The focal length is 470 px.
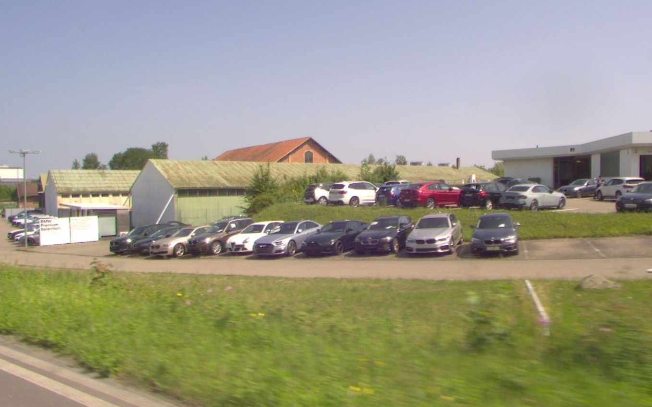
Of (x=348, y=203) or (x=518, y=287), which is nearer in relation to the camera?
(x=518, y=287)

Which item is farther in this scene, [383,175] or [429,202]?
[383,175]

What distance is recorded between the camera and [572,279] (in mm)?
11936

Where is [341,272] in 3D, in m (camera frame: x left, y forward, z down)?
(-0.54, 16.07, 2.27)

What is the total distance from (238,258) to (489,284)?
14032 millimetres

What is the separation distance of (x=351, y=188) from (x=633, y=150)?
29.6m

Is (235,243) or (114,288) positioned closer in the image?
(114,288)

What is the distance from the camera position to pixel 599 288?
1001 centimetres

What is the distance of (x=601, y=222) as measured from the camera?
20.6 meters

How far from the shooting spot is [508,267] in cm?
1500

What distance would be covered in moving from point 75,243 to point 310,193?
2094 cm

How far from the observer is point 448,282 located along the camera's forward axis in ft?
42.0

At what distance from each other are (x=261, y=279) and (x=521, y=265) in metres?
8.55

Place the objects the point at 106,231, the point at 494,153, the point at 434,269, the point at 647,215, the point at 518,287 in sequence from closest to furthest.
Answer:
the point at 518,287, the point at 434,269, the point at 647,215, the point at 106,231, the point at 494,153

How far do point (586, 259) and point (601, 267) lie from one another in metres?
1.99

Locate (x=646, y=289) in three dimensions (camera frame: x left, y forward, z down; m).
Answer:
(-6.93, 9.81, 1.80)

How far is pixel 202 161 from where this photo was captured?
56222mm

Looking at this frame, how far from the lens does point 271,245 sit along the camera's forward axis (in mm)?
21944

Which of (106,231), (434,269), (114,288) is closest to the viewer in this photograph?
(114,288)

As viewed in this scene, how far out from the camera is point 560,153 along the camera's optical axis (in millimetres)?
55506

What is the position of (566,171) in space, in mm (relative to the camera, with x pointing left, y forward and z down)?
(-32637, 61874, -4171)

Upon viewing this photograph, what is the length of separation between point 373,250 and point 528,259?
630 centimetres

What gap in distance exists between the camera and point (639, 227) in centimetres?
1959
